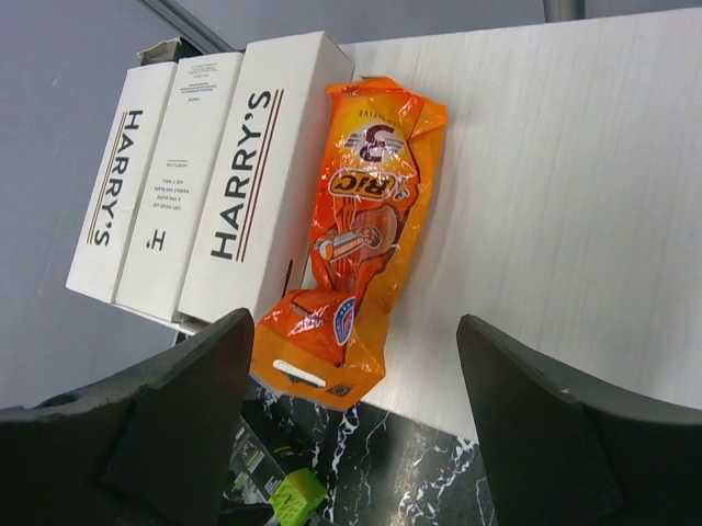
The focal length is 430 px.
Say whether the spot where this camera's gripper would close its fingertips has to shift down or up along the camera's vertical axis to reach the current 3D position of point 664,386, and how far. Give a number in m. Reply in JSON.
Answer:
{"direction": "down", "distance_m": 0.024}

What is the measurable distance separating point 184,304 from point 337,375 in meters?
0.106

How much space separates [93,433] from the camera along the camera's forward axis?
0.204 ft

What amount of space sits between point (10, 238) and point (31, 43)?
0.263 meters

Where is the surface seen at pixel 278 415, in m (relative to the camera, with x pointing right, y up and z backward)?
(-0.117, -0.224, -0.649)

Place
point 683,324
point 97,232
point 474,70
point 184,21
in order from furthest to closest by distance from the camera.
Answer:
point 184,21, point 97,232, point 474,70, point 683,324

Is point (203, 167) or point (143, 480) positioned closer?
point (143, 480)

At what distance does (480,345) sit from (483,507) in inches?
18.37

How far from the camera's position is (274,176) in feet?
0.725

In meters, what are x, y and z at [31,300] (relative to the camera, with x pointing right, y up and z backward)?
(-0.481, -0.049, -0.630)

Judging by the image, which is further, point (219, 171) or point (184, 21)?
point (184, 21)

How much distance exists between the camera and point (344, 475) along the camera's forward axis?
1.908ft

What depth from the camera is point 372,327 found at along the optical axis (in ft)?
0.616

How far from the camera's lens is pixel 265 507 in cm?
45.7

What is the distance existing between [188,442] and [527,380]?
0.075 m

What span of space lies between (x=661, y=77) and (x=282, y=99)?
17.4cm

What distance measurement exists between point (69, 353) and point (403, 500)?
0.568 m

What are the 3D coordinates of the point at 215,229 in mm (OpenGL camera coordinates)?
(-77, 21, -235)

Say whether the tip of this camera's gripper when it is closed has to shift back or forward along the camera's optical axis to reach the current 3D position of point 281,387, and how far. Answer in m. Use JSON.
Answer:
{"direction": "forward", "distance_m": 0.034}

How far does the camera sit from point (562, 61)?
0.640ft

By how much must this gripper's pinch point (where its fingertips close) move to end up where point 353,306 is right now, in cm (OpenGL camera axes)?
(0.1, 0.3, -3.8)

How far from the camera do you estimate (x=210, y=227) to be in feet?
0.778

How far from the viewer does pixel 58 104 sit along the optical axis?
60.4 cm

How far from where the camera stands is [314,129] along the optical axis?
0.226 metres

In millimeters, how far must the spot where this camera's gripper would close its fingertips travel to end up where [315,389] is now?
44

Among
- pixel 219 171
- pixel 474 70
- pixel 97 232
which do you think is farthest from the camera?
pixel 97 232
